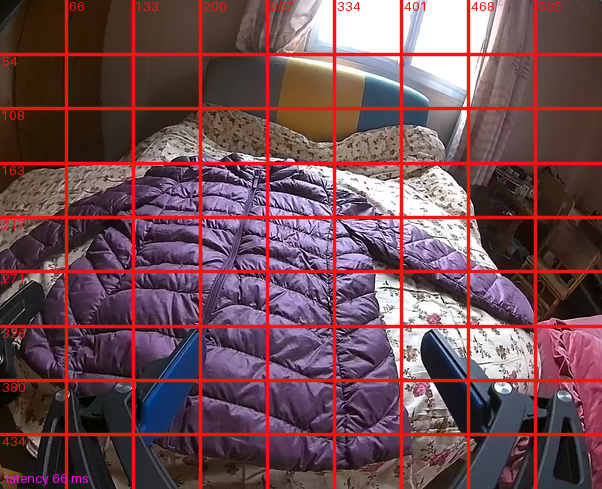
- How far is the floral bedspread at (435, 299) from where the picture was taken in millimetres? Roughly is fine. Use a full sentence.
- The distance between the lens and the floral bedspread at (435, 299) is 385 mm.
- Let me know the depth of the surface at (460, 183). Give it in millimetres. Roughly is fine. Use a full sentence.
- The surface at (460, 183) has a depth from the camera of 1341 mm.
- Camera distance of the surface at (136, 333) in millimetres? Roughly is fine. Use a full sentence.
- The depth at the surface at (136, 333) is 212 mm.
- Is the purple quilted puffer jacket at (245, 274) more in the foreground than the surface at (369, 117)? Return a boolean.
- true
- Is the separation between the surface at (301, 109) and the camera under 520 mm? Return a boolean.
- false
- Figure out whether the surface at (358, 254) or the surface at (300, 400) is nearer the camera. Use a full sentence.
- When the surface at (300, 400) and the surface at (358, 254) are compared by distance to the camera, the closer is the surface at (300, 400).
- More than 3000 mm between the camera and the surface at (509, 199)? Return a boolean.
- false
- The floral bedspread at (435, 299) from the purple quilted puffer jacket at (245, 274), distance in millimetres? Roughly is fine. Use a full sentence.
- The direct distance between the floral bedspread at (435, 299) and the purple quilted puffer jacket at (245, 274) works out to 305 mm.
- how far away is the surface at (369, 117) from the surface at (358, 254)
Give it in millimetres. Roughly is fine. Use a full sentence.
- The segment joining the surface at (358, 254) and the surface at (369, 117) has a length of 944 mm.
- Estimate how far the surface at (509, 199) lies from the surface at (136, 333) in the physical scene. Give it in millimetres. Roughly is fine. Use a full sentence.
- The actual distance between the surface at (136, 333) and the surface at (509, 199) is close to 1824 mm.
